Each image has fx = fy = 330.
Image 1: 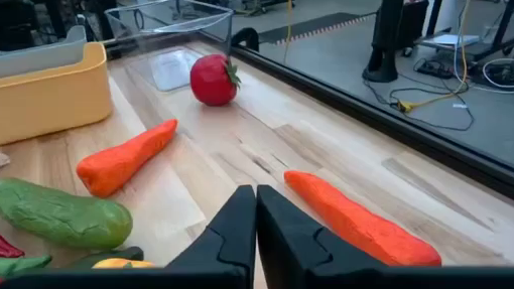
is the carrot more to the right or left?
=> left
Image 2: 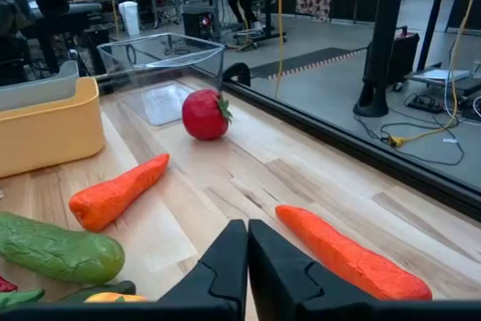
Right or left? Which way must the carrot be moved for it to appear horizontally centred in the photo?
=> left
